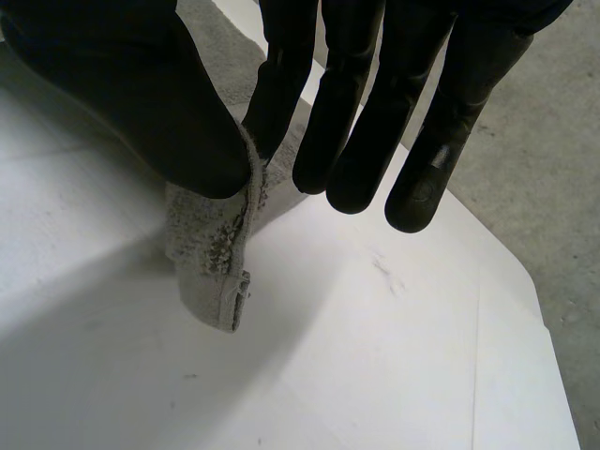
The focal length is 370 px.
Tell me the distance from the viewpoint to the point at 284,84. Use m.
About 0.141 metres.
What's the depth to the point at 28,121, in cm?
About 19.4 centimetres.
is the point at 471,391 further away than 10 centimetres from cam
Yes.
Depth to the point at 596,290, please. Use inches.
About 23.5 inches.
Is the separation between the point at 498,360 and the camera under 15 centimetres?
No.
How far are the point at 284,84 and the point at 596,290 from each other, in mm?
About 691 millimetres.
